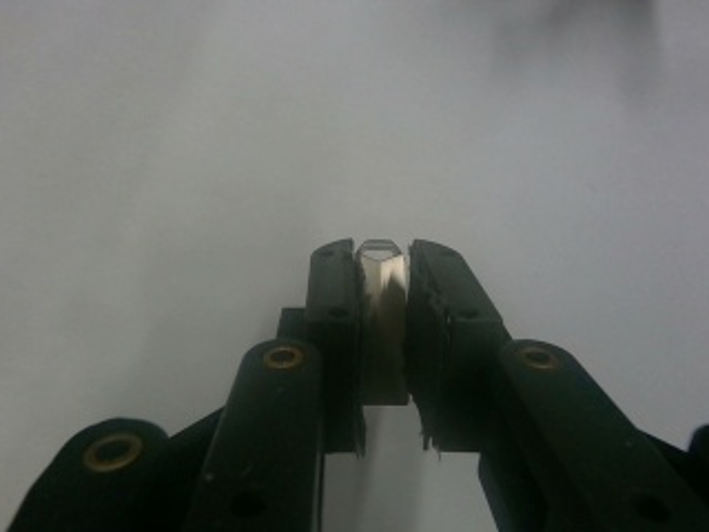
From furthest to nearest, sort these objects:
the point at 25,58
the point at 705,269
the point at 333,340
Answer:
the point at 25,58 > the point at 705,269 > the point at 333,340

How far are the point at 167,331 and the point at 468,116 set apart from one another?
0.120 metres

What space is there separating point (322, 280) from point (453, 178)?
0.082 m

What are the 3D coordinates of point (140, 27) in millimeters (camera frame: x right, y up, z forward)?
(-81, 90, 177)

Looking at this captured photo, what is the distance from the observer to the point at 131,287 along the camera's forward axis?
5.36 inches

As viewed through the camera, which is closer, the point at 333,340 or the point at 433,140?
the point at 333,340

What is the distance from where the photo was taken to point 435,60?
0.581ft

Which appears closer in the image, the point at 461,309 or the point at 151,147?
the point at 461,309

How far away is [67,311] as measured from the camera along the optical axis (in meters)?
0.132

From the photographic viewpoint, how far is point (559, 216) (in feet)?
0.502

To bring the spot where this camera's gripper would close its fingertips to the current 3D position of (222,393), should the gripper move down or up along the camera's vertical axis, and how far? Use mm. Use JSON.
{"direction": "down", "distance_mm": 26}

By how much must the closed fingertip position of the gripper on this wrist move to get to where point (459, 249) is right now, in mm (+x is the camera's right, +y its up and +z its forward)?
(26, 13, 33)

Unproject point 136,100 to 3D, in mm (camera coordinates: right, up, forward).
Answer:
(-76, 57, 163)

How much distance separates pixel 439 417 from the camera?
0.261ft

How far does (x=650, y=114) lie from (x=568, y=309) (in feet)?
0.277

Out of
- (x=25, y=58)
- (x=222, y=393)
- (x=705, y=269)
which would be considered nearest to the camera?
(x=222, y=393)

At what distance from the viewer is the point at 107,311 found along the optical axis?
133 millimetres

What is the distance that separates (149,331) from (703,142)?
0.190 metres

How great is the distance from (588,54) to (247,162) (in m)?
0.133

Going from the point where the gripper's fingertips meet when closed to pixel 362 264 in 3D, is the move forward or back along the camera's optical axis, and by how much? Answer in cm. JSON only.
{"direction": "back", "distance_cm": 1.8}

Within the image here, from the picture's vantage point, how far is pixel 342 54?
0.176 metres

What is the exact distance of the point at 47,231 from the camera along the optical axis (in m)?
0.142

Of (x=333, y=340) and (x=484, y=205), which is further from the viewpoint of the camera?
(x=484, y=205)

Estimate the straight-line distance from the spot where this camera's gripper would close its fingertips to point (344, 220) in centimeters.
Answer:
4.2

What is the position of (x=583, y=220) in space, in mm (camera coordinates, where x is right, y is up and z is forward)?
(72, 14, 153)

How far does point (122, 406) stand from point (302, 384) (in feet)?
0.263

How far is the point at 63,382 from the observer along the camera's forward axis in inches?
4.90
